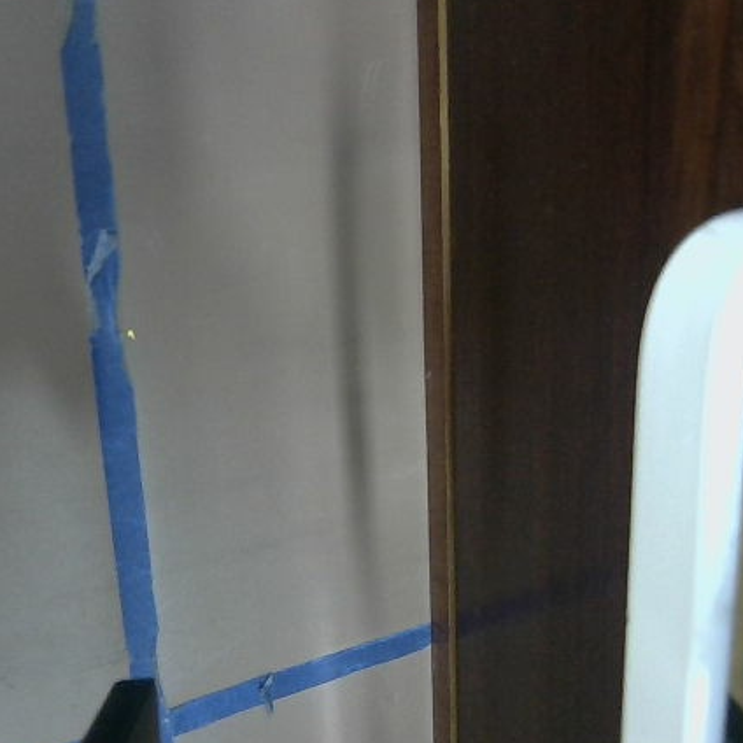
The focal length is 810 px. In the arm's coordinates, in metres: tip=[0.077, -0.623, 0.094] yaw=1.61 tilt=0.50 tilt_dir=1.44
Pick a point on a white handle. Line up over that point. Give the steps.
White handle: at (684, 505)
Going straight down, the gripper lands at: (224, 535)
Gap right in the image ≈ 0.026 m
Gap up in the image ≈ 0.046 m
Image right, in the arm's axes = (cos(yaw), sin(yaw)) = (cos(1.61), sin(1.61)) = (-0.039, 0.999)
Image up, in the arm's axes = (-sin(yaw), cos(yaw)) = (-0.999, -0.039)
Move = gap right × image right + gap up × image up = 0.026 × (-0.039, 0.999) + 0.046 × (-0.999, -0.039) = (-0.047, 0.024) m
New position = tip + move = (0.077, -0.623) + (-0.047, 0.024) = (0.030, -0.599) m
Distance to move = √((-0.047)² + 0.024²) = 0.053 m
Lined up to begin with (within 0.02 m)? 0.053 ≥ 0.02, so no
